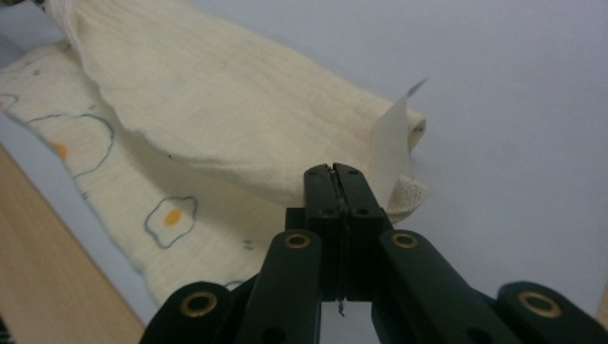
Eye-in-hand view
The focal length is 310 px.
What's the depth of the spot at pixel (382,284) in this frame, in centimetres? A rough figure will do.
7 cm.
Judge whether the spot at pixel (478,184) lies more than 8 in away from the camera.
No.
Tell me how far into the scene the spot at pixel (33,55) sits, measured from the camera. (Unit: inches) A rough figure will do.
10 in.
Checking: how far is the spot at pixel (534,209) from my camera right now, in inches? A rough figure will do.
6 in.
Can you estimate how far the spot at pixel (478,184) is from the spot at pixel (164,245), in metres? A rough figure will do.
0.16 m.
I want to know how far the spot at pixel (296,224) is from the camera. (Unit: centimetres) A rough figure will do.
9 cm.
